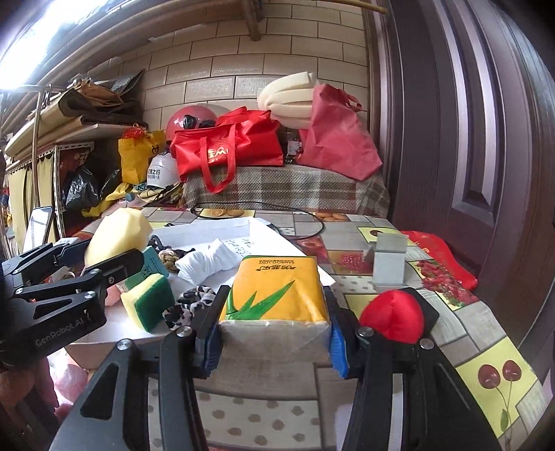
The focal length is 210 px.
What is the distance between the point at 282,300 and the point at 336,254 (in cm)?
31.0

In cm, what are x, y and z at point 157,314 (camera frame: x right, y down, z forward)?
(-13.0, 8.7, 19.9)

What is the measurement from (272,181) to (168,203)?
0.431 metres

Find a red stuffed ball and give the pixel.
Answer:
(392,319)

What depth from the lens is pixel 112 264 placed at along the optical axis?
0.113 metres

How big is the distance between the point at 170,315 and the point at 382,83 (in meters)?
0.986

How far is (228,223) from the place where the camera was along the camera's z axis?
0.416 meters

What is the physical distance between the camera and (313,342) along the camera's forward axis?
0.086 metres

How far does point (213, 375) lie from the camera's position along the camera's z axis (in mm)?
154

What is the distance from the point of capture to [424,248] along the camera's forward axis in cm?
58.4

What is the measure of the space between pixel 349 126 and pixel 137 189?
922mm

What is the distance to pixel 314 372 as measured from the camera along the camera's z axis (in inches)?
6.49

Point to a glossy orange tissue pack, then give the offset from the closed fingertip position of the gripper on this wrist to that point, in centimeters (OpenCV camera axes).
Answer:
[277, 295], offset (0.0, -0.7, -2.7)

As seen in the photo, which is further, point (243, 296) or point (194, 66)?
point (194, 66)

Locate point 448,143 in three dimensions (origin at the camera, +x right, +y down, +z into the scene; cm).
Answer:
(62.3, -32.8, 52.5)

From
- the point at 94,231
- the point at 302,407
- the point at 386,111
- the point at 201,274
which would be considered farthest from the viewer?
the point at 386,111

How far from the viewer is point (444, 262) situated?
0.509 m

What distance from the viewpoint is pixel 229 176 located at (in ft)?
2.107

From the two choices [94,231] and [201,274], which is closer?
[201,274]
